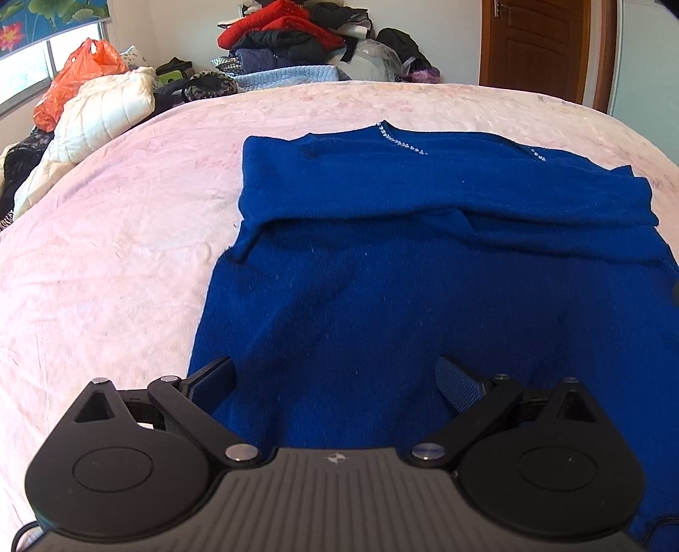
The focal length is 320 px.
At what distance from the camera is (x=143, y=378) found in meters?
0.15

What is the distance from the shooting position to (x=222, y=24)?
150.9 centimetres

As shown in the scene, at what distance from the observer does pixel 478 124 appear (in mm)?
394

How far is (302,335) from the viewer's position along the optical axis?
0.534 ft

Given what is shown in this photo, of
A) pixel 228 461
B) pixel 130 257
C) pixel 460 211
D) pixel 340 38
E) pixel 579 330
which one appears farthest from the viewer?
pixel 340 38

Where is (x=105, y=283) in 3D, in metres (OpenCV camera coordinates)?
(-0.193, 0.000, 0.214)

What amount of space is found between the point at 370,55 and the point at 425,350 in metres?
1.95

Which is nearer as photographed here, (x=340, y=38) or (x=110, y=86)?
(x=110, y=86)

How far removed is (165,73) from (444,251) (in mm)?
2792

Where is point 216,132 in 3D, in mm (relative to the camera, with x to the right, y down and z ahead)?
(-187, -232, 429)

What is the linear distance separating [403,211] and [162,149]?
1.337ft

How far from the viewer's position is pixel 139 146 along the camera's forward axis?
1.448 ft

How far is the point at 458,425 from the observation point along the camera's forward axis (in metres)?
0.07

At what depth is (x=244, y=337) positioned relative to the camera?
16.8cm

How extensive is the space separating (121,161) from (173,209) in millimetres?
274

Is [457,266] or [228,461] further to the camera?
[457,266]

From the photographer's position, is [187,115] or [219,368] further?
[187,115]

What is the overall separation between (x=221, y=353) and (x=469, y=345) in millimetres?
131

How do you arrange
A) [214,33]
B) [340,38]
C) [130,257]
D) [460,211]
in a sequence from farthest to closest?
[214,33]
[340,38]
[130,257]
[460,211]

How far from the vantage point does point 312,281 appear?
0.18 m

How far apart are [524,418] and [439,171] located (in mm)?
237

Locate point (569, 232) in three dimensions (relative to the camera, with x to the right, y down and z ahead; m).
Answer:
(0.186, -0.041, 0.203)

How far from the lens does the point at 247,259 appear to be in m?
0.21
